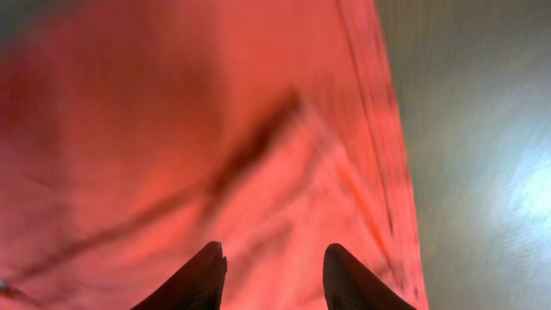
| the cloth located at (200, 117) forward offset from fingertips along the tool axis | 148 mm. |
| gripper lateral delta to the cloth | 61 mm to the left. |
